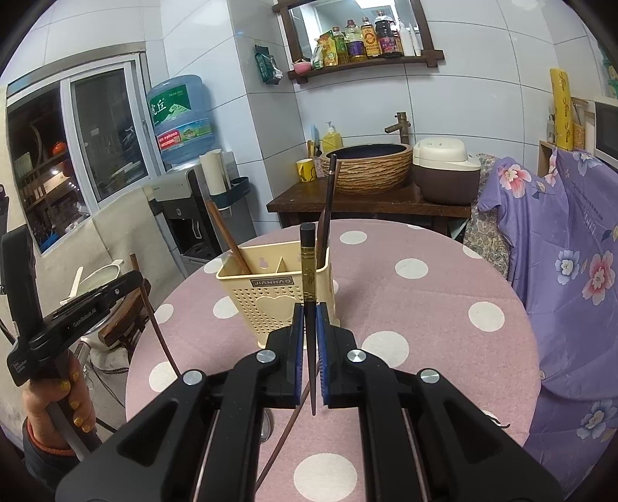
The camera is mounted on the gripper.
The photo places the black chopstick at (309, 309) at a depth of twelve centimetres.
As the crow flies, the black chopstick at (309, 309) to the surface at (486, 233) is seventy-eight centimetres.
The distance of the surface at (208, 365) from the surface at (351, 284) is about thirty-one centimetres.
Looking at the surface at (486, 233) and the surface at (407, 246), what sits nearer the lens is the surface at (407, 246).
